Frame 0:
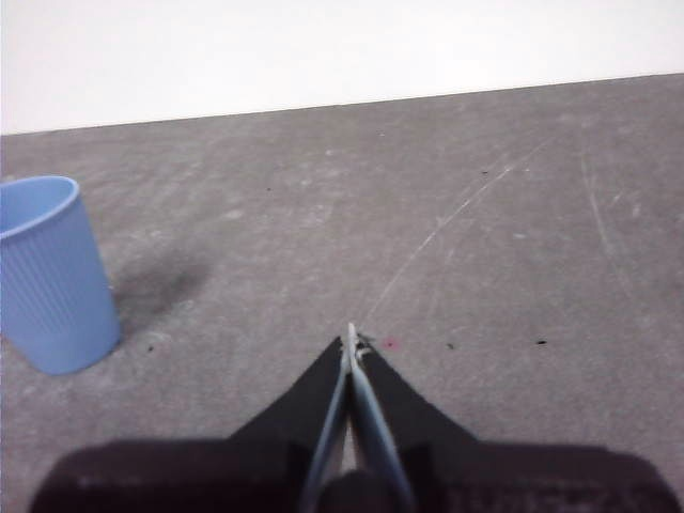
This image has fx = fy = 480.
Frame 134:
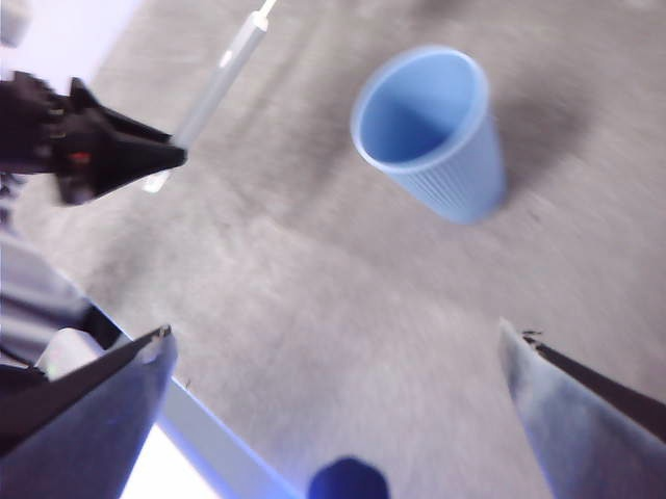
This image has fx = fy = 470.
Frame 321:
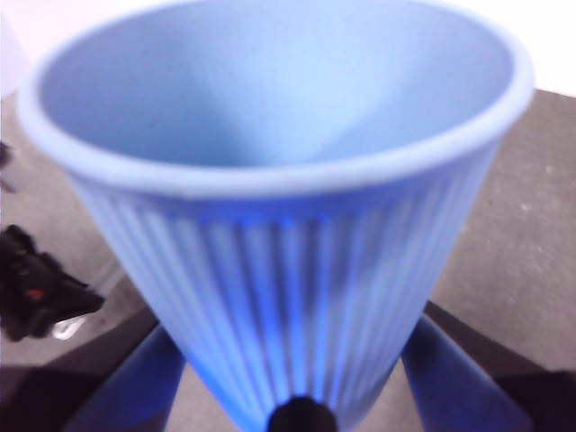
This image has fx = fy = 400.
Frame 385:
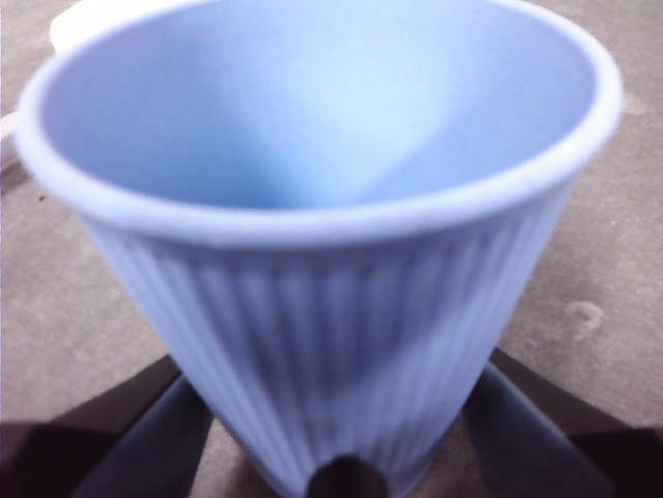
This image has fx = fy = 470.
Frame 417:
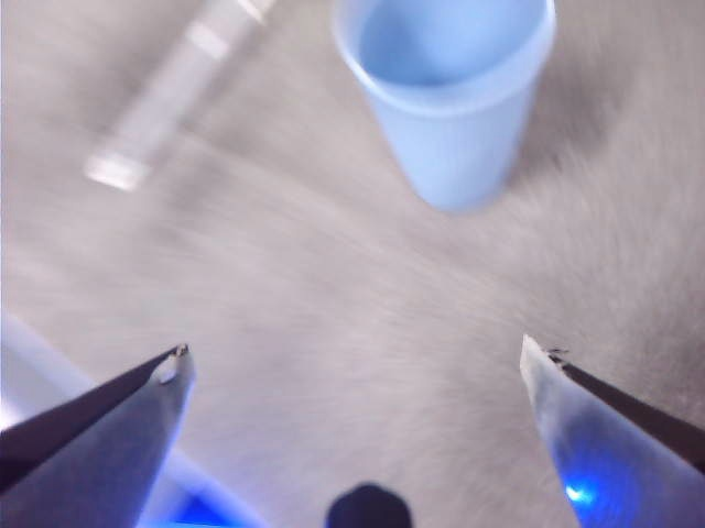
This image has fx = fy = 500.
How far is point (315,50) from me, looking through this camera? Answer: 14.2 inches
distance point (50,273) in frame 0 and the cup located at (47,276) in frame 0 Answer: 0.1 inches
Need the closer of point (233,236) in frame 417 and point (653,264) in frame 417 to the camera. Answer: Point (653,264) in frame 417
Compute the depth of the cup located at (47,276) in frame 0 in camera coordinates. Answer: 10.5 inches
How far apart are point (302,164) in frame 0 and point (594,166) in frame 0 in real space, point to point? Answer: 11.9 inches
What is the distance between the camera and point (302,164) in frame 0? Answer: 21.8 inches
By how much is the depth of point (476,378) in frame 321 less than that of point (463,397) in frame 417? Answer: 7.2 inches
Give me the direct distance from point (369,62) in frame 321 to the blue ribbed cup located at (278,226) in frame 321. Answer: 2.8 inches
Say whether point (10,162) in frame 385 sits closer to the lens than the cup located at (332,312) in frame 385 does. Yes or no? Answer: No
